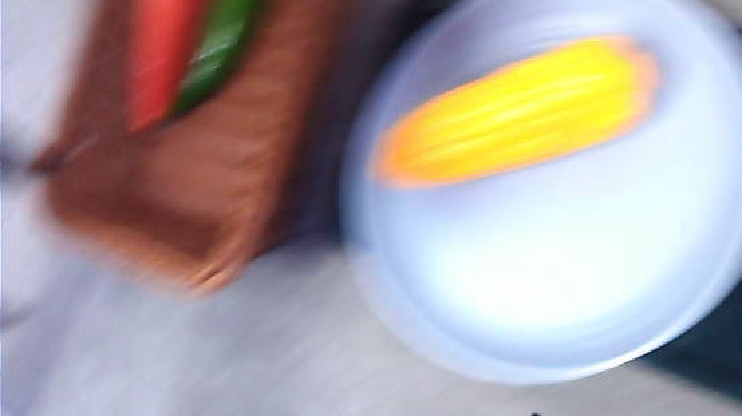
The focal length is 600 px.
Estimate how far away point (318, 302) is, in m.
0.371
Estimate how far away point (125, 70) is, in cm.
41.8
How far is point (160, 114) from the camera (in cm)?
40.7
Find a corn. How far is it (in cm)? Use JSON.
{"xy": [552, 105], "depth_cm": 27.0}
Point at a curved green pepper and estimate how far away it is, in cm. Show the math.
Location: (233, 31)
Edges: (203, 32), (241, 49)
Apparent span = √((241 − 203)² + (49 − 32)²) = 42 px
Physical span ≈ 2.5 cm
Distance = focal length × physical span / apparent span = 600 × 2.5 / 42 = 35.7 cm
